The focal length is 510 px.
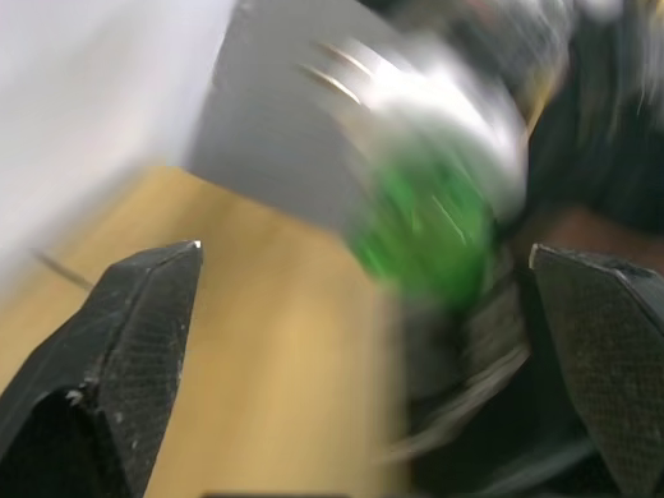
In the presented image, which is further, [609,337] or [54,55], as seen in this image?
[54,55]

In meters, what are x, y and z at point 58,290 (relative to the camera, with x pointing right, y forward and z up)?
(-0.212, 0.388, -0.032)

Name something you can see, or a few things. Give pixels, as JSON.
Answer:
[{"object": "bottle", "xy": [425, 221]}]

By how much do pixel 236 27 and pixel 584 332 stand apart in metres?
0.683

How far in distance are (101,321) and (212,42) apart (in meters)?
0.662

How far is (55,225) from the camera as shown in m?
0.386

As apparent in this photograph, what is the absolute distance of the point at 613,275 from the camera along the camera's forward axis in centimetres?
7.9

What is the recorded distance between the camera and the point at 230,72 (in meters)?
0.707

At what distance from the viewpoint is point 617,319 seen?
7.6 cm

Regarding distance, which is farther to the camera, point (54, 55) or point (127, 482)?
point (54, 55)

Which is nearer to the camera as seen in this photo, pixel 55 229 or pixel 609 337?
pixel 609 337

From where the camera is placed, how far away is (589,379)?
3.24 inches

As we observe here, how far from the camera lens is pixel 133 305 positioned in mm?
70

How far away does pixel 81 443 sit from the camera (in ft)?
0.203

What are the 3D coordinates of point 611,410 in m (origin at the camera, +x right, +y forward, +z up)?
(0.042, 0.077, -0.024)

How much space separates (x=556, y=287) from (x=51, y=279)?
397 millimetres

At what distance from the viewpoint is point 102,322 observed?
0.067 m

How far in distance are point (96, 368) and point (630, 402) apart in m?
0.072
